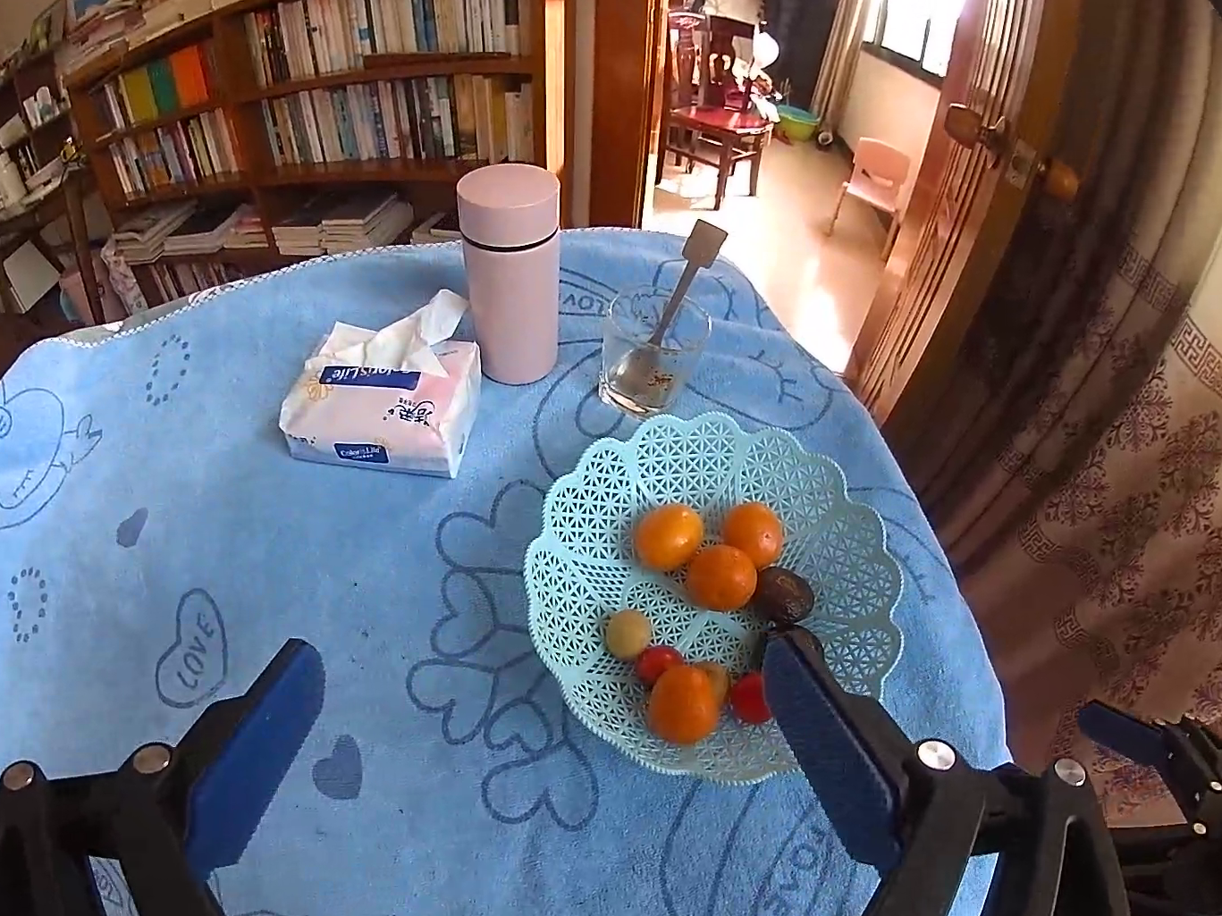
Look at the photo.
- Before the grasp: does the pink flask @ column 510, row 275 fit within a 4 inches grip aperture?
- Yes
- Depth estimate for the pale green lattice basket @ column 843, row 521, please.
- That's 12.0 inches.
- Measure the straight-line distance from the tissue pack @ column 383, row 413 to the pink flask @ column 510, row 275.
- Roughly 4.7 inches in a straight line.
